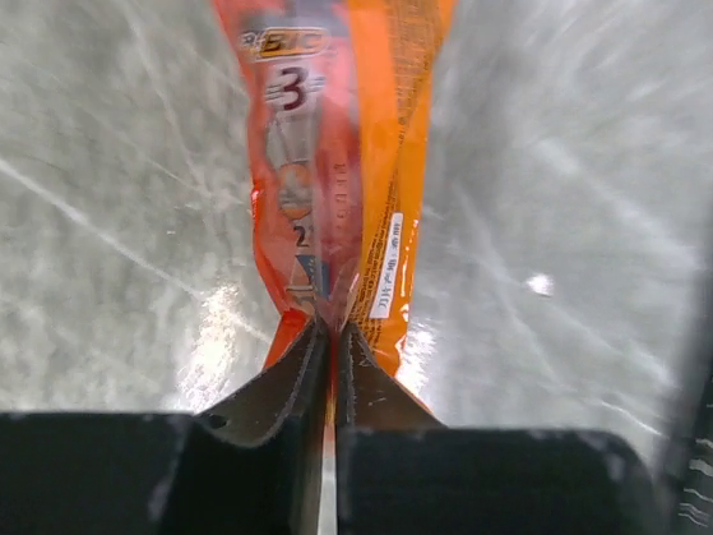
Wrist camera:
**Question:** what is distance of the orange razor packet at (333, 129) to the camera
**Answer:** About 0.145 meters

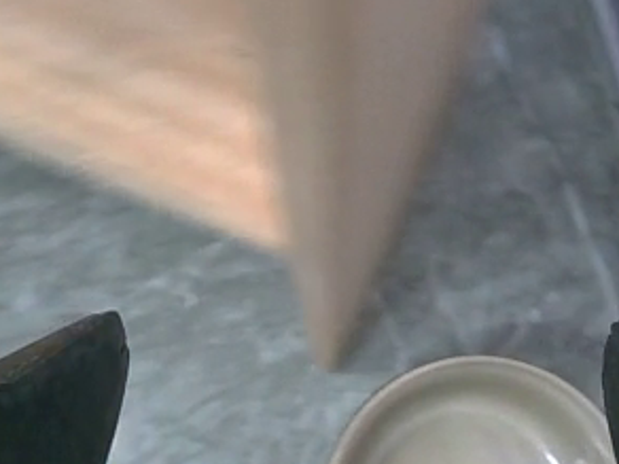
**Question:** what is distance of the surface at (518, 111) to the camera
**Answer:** About 0.485 meters

